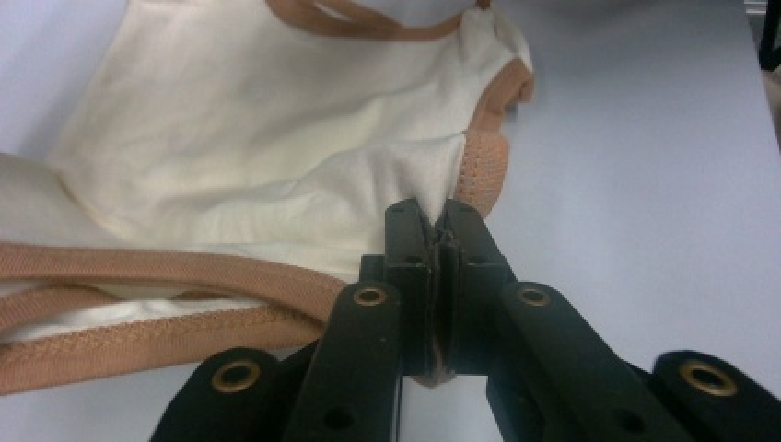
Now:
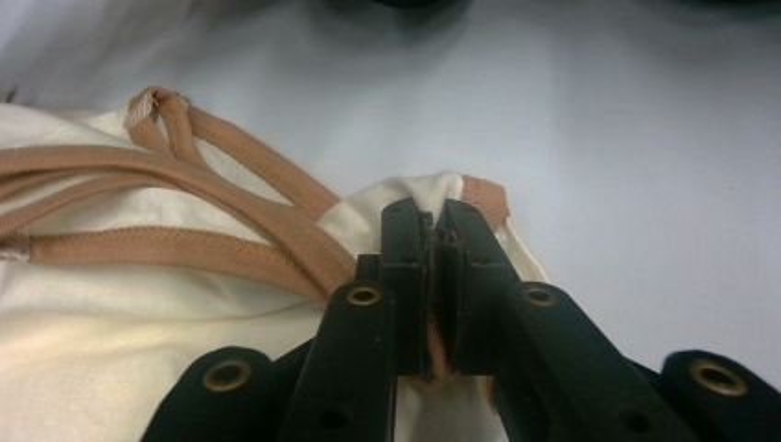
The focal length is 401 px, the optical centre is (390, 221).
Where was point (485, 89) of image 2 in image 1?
out of view
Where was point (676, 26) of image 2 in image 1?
out of view
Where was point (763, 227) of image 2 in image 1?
[662, 20]
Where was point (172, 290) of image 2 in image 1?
[293, 62]
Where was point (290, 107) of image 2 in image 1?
out of view
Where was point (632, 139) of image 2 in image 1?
out of view
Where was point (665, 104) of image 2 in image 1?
out of view
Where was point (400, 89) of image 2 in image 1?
out of view
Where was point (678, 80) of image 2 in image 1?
out of view
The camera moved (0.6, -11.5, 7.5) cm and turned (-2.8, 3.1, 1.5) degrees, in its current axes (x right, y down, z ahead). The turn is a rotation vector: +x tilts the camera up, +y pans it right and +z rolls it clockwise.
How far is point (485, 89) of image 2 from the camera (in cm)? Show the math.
Same point in image 1: out of view, so can't triangulate
Estimated depth ≈ 15.3 cm
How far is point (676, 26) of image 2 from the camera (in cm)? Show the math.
Same point in image 1: out of view, so can't triangulate
Estimated depth ≈ 15.6 cm
